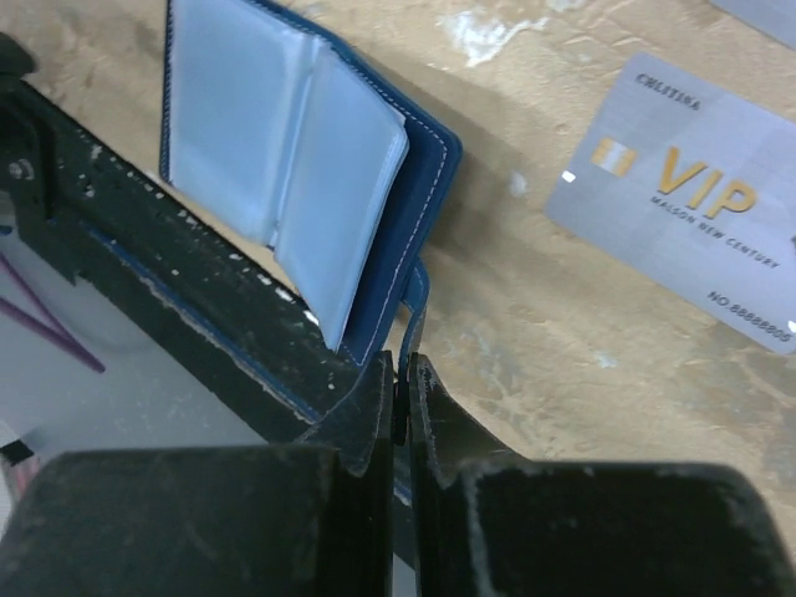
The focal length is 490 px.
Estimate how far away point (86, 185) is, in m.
0.292
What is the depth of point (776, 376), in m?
0.148
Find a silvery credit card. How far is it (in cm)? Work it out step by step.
Location: (678, 180)
Edge pixels: (665, 285), (765, 112)
Size in the image = √((765 - 665)² + (285 - 112)²) = 200 px
Real size ≈ 5.3 cm
Distance from the camera = focal length · real size / size in the image = 490 · 5.3 / 200 = 13.0 cm
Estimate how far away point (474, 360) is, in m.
0.204
